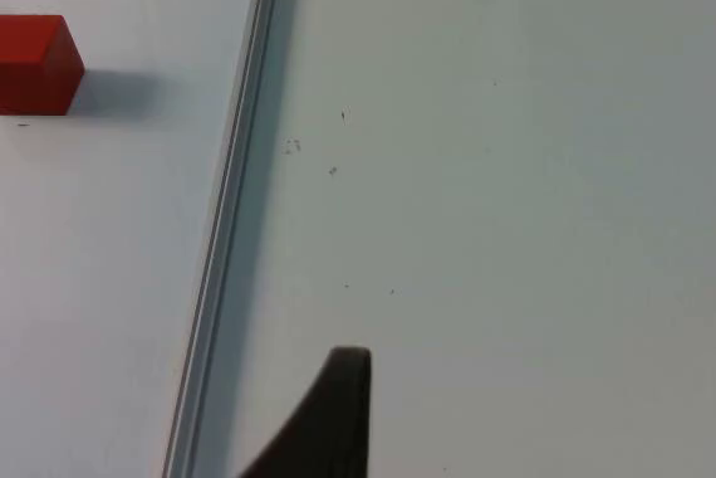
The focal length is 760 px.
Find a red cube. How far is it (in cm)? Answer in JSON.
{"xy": [38, 63], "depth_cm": 50.2}
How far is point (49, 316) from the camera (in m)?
0.439
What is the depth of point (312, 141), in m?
0.534
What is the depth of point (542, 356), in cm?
42.2
